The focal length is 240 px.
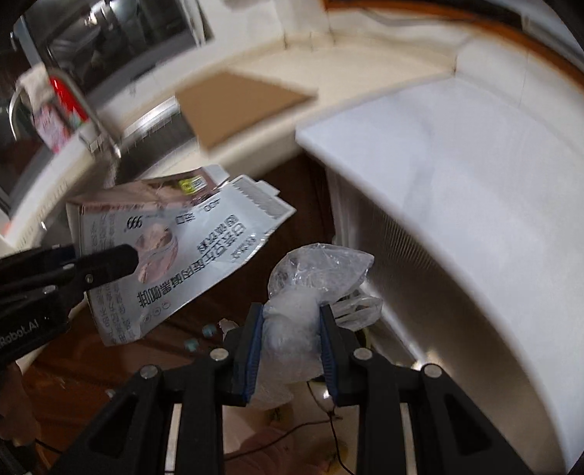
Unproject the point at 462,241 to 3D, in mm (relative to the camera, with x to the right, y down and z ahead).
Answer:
(116, 2, 132)

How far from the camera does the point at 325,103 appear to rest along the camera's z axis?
10.33 inches

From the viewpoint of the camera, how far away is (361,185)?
183 millimetres

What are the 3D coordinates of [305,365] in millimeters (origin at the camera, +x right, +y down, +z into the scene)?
(7, 62, 104)

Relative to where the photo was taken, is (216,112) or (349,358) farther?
(216,112)

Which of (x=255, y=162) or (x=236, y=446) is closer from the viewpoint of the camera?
(x=255, y=162)

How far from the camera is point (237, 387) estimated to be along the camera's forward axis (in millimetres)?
63

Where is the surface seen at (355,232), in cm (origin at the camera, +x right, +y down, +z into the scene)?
(9.6, -0.8, 35.2)

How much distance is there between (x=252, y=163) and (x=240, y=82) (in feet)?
0.902

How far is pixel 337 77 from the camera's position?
12.44 inches

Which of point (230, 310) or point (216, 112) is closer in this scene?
point (216, 112)

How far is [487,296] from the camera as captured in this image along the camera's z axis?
10.8cm

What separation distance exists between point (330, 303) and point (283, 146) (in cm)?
20.2

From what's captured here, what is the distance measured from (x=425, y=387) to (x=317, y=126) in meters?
0.252

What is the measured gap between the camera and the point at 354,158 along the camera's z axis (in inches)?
7.77

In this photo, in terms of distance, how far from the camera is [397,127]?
0.212 metres

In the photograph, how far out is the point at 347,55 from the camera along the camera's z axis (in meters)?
0.405

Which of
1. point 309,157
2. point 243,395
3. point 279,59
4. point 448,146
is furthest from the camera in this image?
point 279,59

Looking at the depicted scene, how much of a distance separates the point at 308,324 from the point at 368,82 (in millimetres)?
348

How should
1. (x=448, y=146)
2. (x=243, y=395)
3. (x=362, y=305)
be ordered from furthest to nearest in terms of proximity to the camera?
(x=448, y=146) > (x=362, y=305) > (x=243, y=395)

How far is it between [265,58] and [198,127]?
40.9cm

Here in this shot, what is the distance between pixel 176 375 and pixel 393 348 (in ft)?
1.818

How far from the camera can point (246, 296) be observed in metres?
0.486
